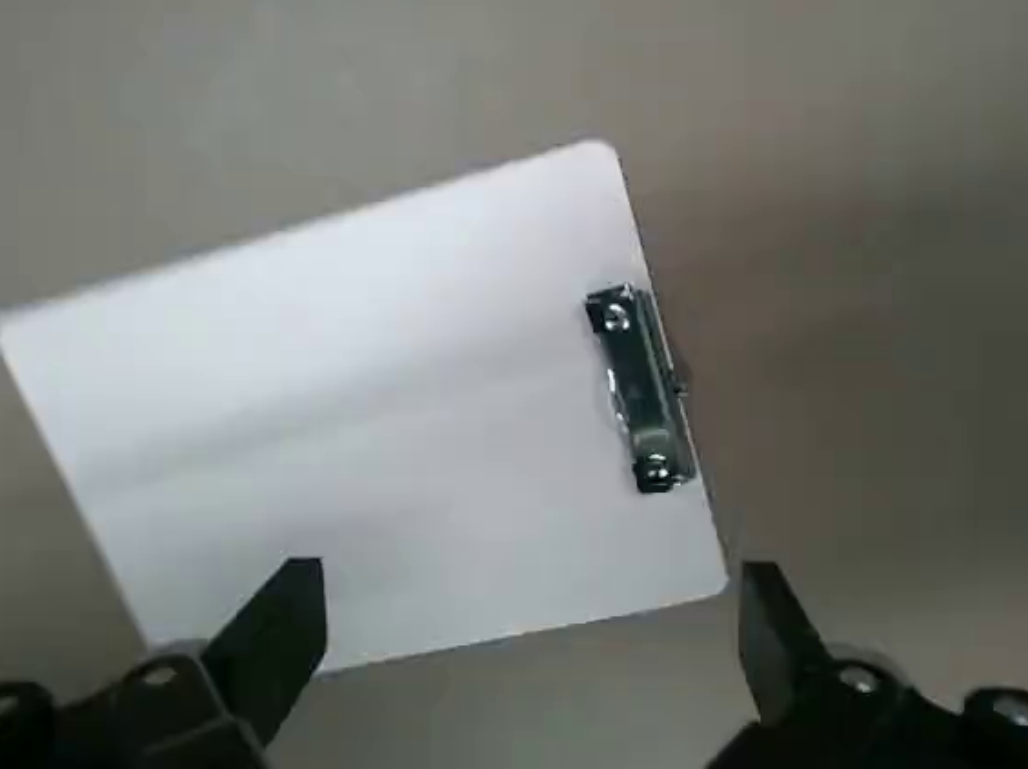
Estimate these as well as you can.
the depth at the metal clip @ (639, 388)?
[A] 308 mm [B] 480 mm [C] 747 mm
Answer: A
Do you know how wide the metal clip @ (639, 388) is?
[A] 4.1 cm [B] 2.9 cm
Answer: B
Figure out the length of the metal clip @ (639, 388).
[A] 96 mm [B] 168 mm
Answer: A
